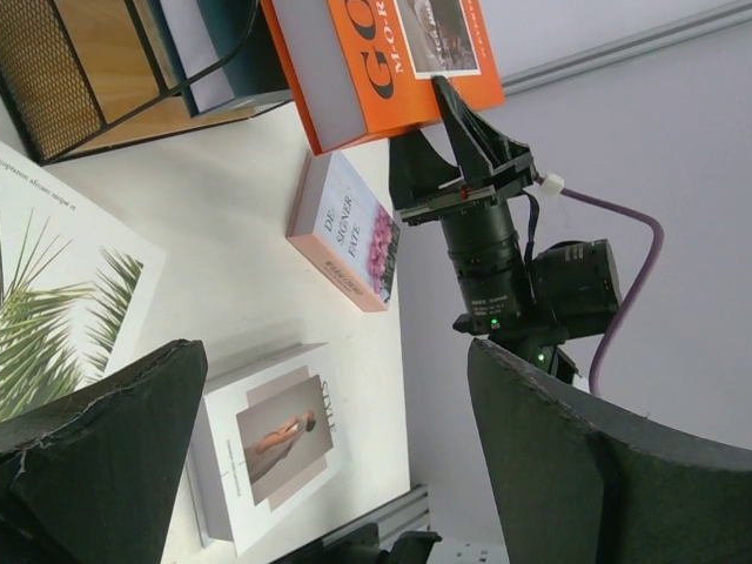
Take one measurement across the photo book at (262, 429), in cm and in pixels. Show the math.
True size ≈ 16.2 cm
Opposite edges: (249, 366), (282, 519)
Size in the image = √((282 - 249)² + (519 - 366)²) = 157 px
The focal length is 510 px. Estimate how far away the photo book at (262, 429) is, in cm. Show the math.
Depth = focal length · true size / size in the image = 510 · 16.2 / 157 = 52.6 cm
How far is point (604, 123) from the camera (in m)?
0.82
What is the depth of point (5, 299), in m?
0.33
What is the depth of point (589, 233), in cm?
80.9
